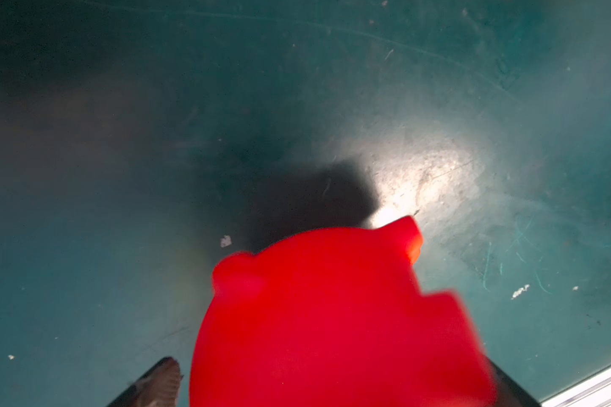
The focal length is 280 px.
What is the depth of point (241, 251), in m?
0.15
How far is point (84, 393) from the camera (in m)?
0.18
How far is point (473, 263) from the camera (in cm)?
17.9
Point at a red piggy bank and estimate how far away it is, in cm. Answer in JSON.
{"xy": [326, 348], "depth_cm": 8.4}
